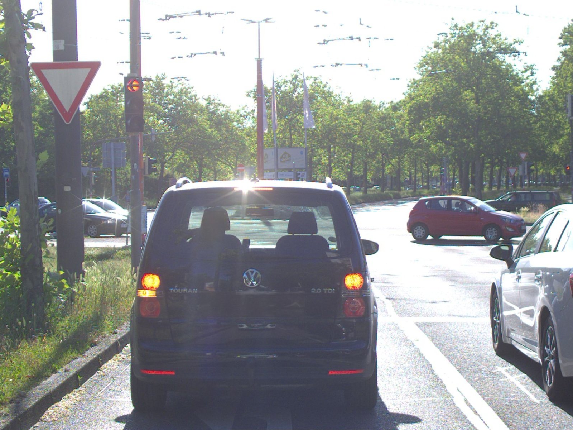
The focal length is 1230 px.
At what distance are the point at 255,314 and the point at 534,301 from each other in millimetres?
2984

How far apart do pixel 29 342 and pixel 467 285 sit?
36.9ft

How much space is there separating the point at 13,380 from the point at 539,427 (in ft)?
12.2

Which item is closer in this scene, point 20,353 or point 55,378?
point 55,378

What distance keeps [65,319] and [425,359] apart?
359cm

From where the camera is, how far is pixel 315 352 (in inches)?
314

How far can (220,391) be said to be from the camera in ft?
26.8

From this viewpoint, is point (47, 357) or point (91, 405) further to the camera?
point (47, 357)

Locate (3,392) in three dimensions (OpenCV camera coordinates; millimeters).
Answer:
(-1932, 1206, 8389)

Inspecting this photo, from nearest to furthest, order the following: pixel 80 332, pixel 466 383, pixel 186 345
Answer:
pixel 186 345
pixel 466 383
pixel 80 332

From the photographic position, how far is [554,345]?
30.0ft

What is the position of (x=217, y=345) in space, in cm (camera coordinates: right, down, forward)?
(-45, 85, 804)

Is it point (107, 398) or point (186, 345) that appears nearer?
point (186, 345)

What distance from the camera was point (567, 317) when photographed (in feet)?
28.6

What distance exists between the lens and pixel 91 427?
26.8 ft

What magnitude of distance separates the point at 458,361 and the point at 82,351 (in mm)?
3443

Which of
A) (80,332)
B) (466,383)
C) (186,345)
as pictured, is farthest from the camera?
(80,332)

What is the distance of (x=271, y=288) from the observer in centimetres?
798

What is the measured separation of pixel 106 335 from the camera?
12041 millimetres

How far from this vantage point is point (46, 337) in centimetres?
1161

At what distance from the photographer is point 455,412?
8744mm

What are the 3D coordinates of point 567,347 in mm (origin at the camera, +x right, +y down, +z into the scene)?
(1991, 932, 8698)

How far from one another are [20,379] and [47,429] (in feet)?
3.77
